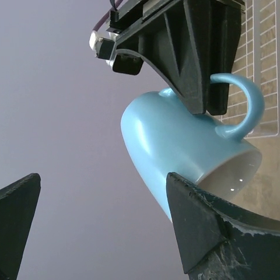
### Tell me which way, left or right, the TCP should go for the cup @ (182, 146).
right

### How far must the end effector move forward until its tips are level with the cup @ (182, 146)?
0.020 m

